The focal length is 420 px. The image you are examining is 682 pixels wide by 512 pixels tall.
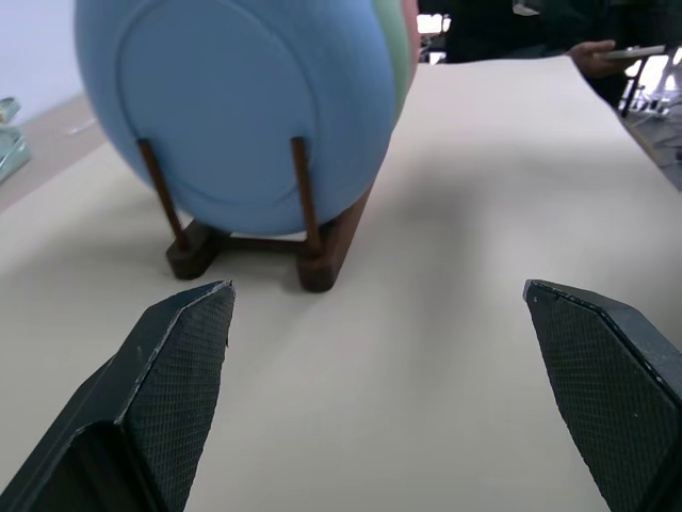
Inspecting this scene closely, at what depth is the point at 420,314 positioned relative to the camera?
0.252m

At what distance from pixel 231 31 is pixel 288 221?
0.113 m

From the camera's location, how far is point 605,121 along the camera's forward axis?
1.560ft

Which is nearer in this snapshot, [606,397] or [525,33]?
[606,397]

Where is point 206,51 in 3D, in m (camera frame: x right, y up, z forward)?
(-0.066, 0.105, 0.206)

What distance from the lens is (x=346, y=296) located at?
0.892 feet

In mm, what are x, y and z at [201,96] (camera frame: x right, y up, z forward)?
(-74, 89, 223)

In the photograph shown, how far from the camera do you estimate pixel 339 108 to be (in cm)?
21.2

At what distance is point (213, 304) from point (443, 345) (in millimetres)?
169

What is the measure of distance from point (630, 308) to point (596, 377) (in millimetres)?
14

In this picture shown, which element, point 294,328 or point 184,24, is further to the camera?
point 294,328

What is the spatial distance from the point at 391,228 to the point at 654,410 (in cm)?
27.1

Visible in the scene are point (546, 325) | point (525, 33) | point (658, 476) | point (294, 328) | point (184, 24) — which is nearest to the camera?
point (658, 476)

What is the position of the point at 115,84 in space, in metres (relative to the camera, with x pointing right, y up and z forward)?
(-0.126, 0.100, 0.232)

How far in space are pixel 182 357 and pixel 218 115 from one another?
7.39 inches

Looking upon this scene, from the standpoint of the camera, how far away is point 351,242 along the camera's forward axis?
0.316 m

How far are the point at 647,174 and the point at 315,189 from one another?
1.043ft

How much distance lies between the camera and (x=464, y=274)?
0.909ft

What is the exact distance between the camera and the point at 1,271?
0.328 m

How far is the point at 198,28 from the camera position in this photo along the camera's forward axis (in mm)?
200

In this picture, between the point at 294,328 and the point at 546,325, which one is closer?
the point at 546,325

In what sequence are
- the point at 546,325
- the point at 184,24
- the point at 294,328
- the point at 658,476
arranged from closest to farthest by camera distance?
the point at 658,476
the point at 546,325
the point at 184,24
the point at 294,328

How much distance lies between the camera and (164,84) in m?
0.225
